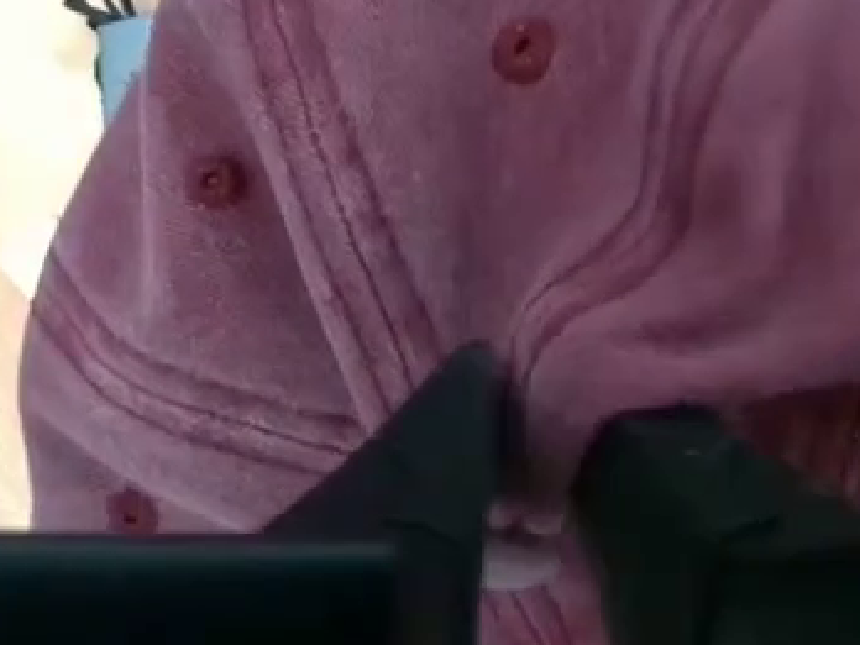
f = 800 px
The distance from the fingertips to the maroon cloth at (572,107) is 0.037 metres.
